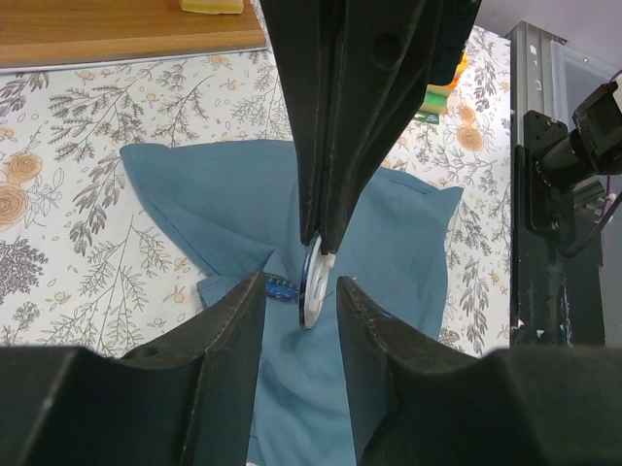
how far is the hand from the cloth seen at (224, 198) at the finger tips
No need to be exact. Use a full sentence.
Distance from the claw tips to the cloth is estimated at 253 mm.
